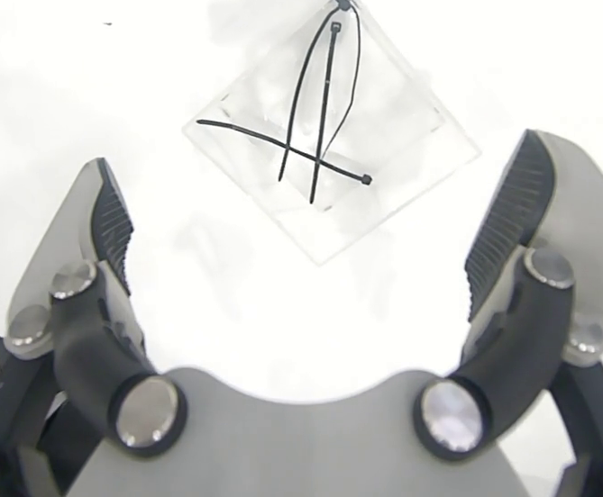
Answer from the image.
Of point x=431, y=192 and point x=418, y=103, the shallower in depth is point x=418, y=103.
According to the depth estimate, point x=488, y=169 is 21 centimeters from the camera.
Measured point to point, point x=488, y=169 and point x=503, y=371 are 16 centimeters apart.
